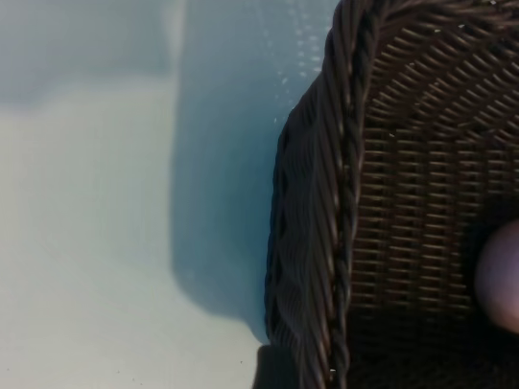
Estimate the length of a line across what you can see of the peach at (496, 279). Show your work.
Real span ≈ 5.6 cm
Endpoints: (496, 231), (496, 324)
Span in the image = 324 - 231 = 93 px
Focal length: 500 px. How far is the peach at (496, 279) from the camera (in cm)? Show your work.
Distance = focal length × real span / span in the image = 500 × 5.6 / 93 = 30.1 cm
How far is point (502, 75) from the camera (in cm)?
26.3
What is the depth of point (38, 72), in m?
0.240
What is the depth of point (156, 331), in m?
0.261
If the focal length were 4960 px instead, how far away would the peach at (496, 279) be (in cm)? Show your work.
Distance = focal length × real span / span in the image = 4960 × 5.6 / 93 = 298.7 cm
